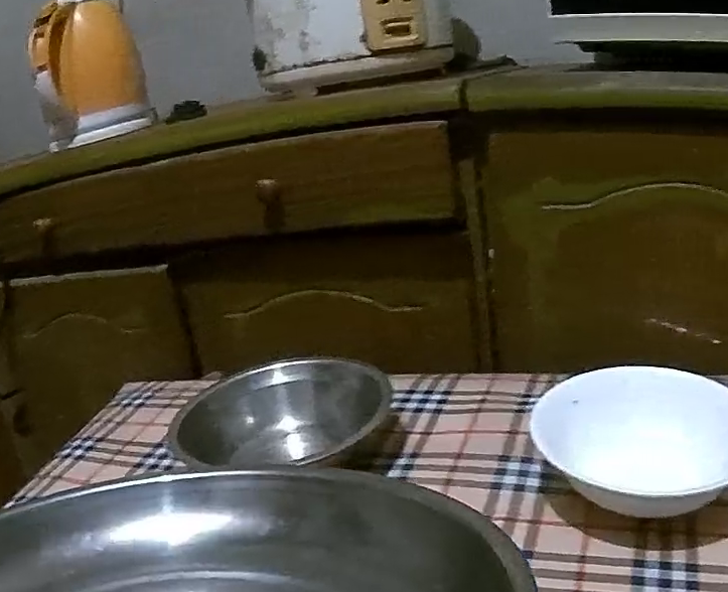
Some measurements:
(1) Depth comparison between pixel x=358, y=570 and pixel x=6, y=16: which is farther?
Solution: pixel x=6, y=16
(2) Depth comparison between pixel x=704, y=462 and pixel x=312, y=118: which is farther?
Solution: pixel x=312, y=118
(3) Depth comparison between pixel x=250, y=413 and pixel x=228, y=364: which is farther?
Solution: pixel x=228, y=364
(4) Guess how far pixel x=204, y=229 is from the lens. [cm]
Solution: 87.9
(5) How far does pixel x=704, y=462 sit from pixel x=6, y=16 in cm?
Solution: 167.1
(6) need distance pixel x=228, y=364 to pixel x=358, y=570
[cm]
Solution: 78.7
(7) what is distance between pixel x=312, y=118 and pixel x=250, y=413
[cm]
Solution: 34.5
